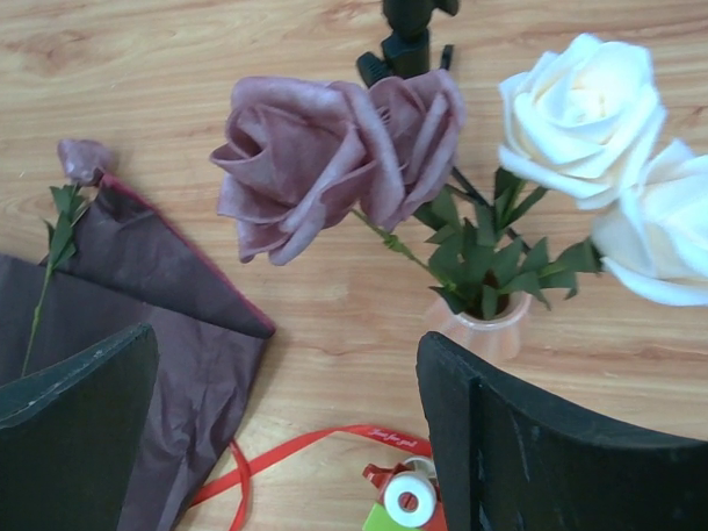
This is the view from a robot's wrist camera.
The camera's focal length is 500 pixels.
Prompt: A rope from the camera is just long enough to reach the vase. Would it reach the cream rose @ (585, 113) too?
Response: yes

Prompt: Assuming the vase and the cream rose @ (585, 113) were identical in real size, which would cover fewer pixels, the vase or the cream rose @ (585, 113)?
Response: the vase

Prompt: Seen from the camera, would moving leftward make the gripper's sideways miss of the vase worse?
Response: yes

